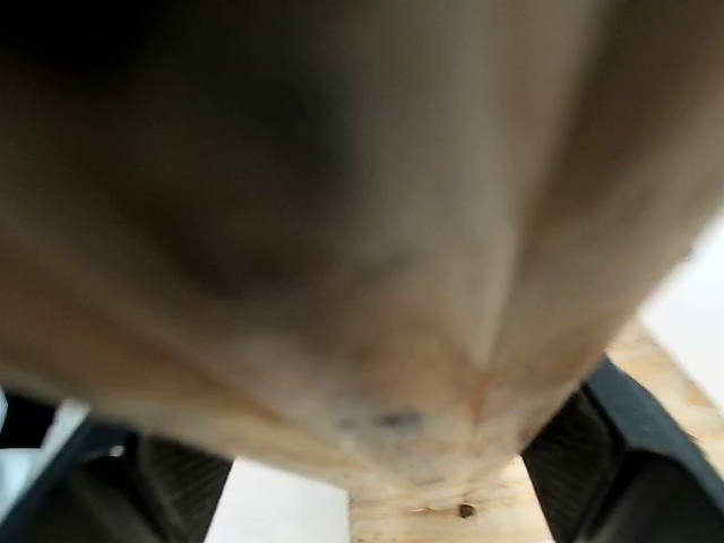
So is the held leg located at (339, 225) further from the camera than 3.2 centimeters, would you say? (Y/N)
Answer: Y.
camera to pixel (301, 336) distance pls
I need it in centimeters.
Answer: Roughly 5.9 centimeters from the viewpoint.
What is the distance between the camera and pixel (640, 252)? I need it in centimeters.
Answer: Close to 5.4 centimeters.
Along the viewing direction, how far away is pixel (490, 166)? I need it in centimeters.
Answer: The depth is 5.0 centimeters.
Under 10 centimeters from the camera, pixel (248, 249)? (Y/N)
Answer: Y.
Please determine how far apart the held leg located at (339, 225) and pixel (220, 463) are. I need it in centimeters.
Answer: I'd say 4.9 centimeters.
